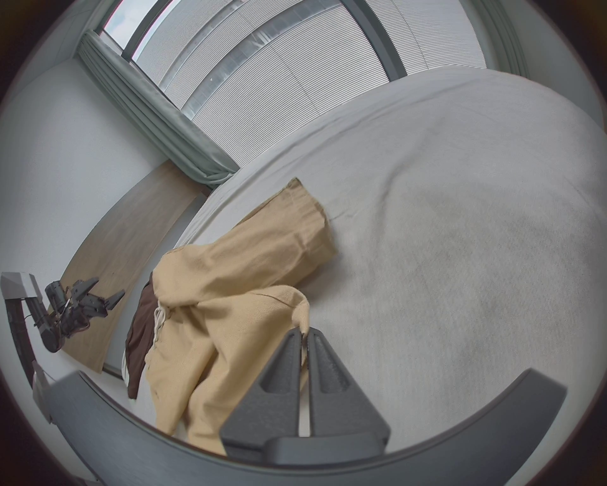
**In terms of distance to the camera, which is greater: point <307, 243> or point <380, 373>? Reply in plain English.**
Of point <307, 243> and point <380, 373>, the camera is farther from point <307, 243>.

**depth from camera for point <423, 332>
Reply in plain English.**
Point <423, 332> lies at roughly 3.0 in from the camera.

**Please determine how far apart point <307, 243> and point <373, 305> are. Reply in plain English.**
Point <307, 243> and point <373, 305> sit about 2.6 in from each other.

**Work out how far point <393, 353> is from the camera's viewpoint. Reply in plain English.**
The distance between the lens and point <393, 353> is 3.1 in.

**Not the pixel distance, the real one: how far is point <393, 353> from point <380, 373>? Reply in plain English.**
From point <393, 353> to point <380, 373> it is 0.6 in.

**Looking at this photo, what's the depth of point <373, 305>? Reply in plain English.**
The range from the camera to point <373, 305> is 4.1 in.

